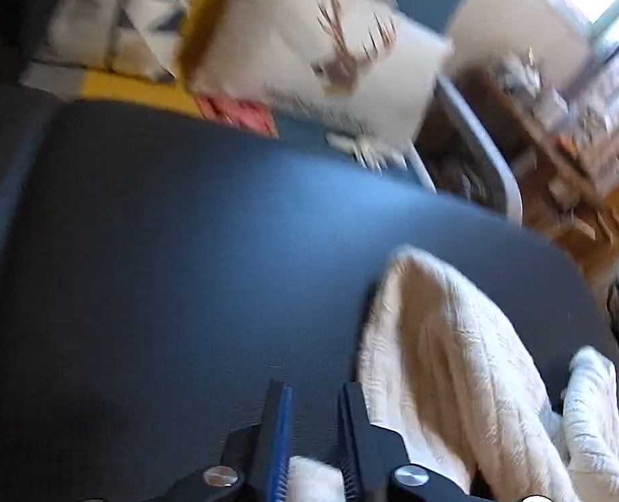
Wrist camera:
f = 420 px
Compare the depth of the point at (x=7, y=463) and the point at (x=189, y=11). Which is farther?
the point at (x=189, y=11)
Straight-line distance, the point at (x=50, y=475) to the point at (x=189, y=11), in cm?
75.5 centimetres
Would you say the point at (x=50, y=475) is behind the point at (x=567, y=166), depth-wise, from the camera's view?
no
What's the spatial distance between the point at (x=424, y=3) and the point at (x=567, y=166), in cm?
67.3 centimetres
Is the point at (x=563, y=91) further away from the camera than the point at (x=424, y=3)?
yes
How far away from the viewer does the point at (x=285, y=234) sit, in cm?
35.7 centimetres
